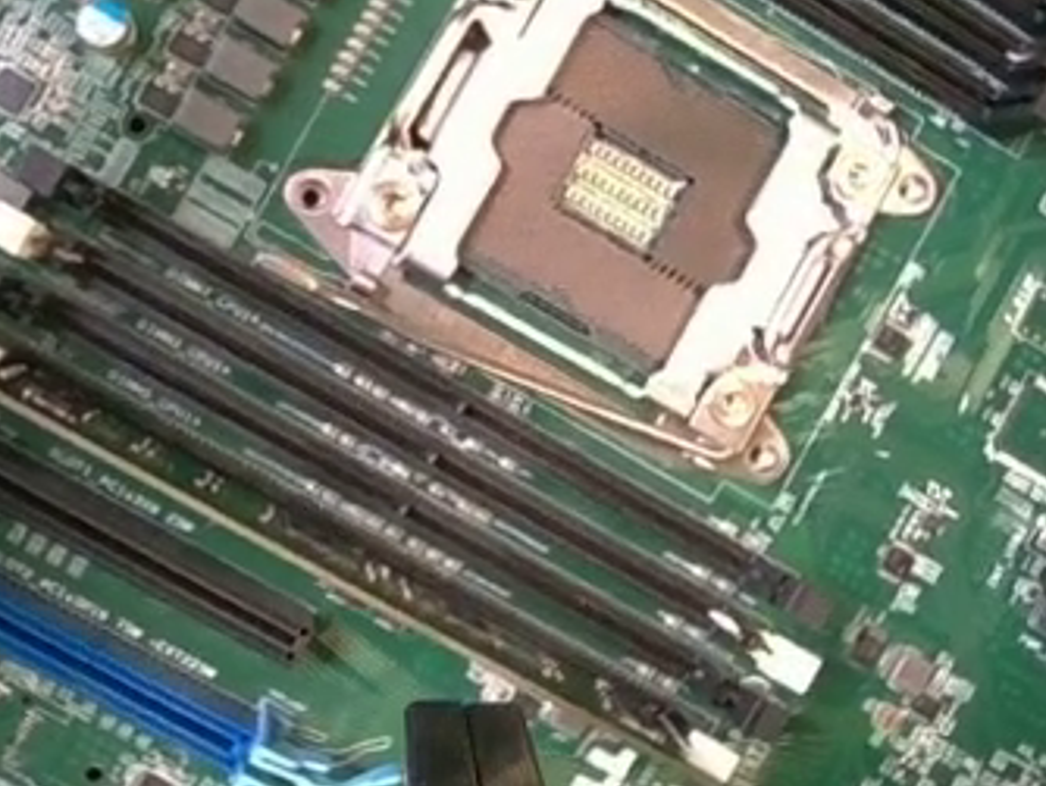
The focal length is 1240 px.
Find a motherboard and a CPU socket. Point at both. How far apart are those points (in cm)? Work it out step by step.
Motherboard: at (721, 299), depth: about 21.9 cm
CPU socket: at (615, 198), depth: about 22.3 cm
Gap across the image: about 2.6 cm
Depth gap = 22.3 - 21.9 = 0.4 cm
Distance = sqrt(gap across the image^2 + depth gap^2) = sqrt(2.6^2 + 0.4^2) = 2.6 cm
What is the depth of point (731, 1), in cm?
22.4
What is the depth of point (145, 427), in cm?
21.1
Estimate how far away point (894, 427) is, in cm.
22.8
